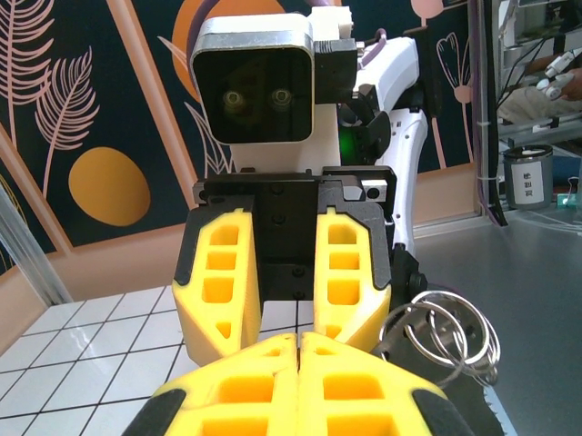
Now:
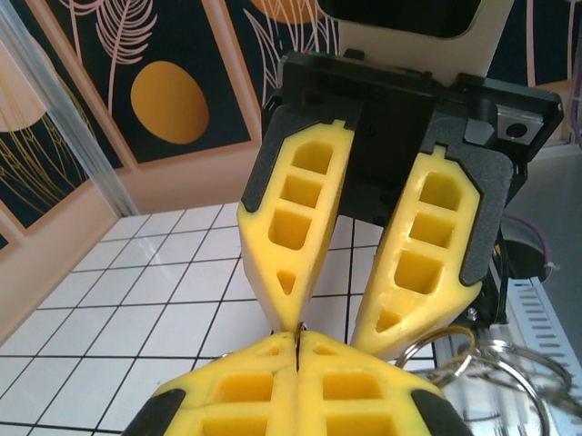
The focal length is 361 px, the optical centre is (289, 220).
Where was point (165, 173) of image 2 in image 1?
[103, 256]
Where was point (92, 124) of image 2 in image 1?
[23, 209]
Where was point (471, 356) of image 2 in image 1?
hidden
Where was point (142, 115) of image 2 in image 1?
[80, 199]
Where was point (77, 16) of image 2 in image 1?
[15, 106]
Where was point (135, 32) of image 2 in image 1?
[76, 120]
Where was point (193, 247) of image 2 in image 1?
[131, 335]
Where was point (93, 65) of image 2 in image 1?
[29, 151]
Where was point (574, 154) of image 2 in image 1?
[486, 225]
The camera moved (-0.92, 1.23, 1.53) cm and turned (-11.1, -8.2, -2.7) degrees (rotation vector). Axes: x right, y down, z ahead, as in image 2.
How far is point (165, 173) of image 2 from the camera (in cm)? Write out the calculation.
In image 1: (103, 256)
Lens distortion: small
With the camera's turn undone = (103, 256) rotated by (11.1, 8.2, 2.7) degrees = (164, 179)
Disparity in y = 179 − 173 = 6 px, too small to triangulate
Estimated depth ≈ 88.5 cm
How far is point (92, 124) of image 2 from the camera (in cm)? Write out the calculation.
In image 1: (23, 209)
Lens distortion: small
With the camera's turn undone = (23, 209) rotated by (11.1, 8.2, 2.7) degrees = (92, 131)
Disparity in y = 131 − 124 = 7 px, too small to triangulate
Estimated depth ≈ 84.0 cm
